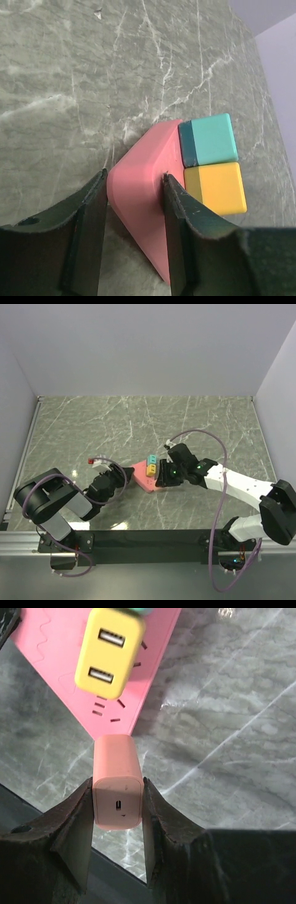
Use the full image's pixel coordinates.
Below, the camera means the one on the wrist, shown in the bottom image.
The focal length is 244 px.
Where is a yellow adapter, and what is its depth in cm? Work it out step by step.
Location: (109, 651)
Opposite edges: (82, 644), (135, 659)
Span in pixels = sqrt((135 - 82)^2 + (659 - 644)^2) = 55 px
True span: about 2.7 cm
Distance = focal length * true span / span in pixels = 244 * 2.7 / 55 = 12.0 cm
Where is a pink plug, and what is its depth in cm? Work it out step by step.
Location: (118, 787)
Opposite edges: (93, 782), (143, 782)
Span in pixels = 143 - 93 = 50 px
True span: about 2.5 cm
Distance = focal length * true span / span in pixels = 244 * 2.5 / 50 = 12.2 cm
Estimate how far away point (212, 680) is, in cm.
17.0
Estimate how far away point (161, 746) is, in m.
0.20
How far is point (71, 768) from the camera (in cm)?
26.2
